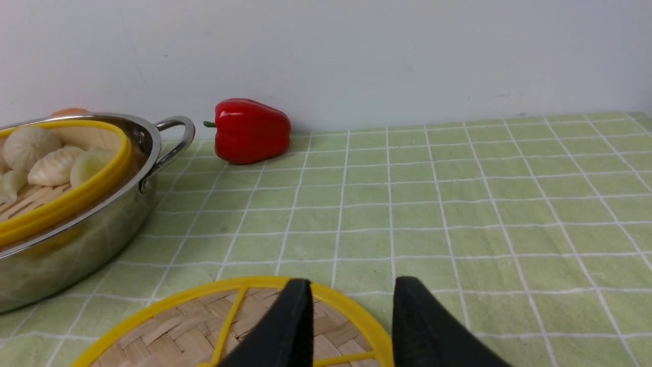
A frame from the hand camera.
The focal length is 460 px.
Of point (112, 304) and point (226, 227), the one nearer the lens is point (112, 304).
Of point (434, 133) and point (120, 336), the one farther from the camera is point (434, 133).
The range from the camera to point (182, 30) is 51.8 cm.
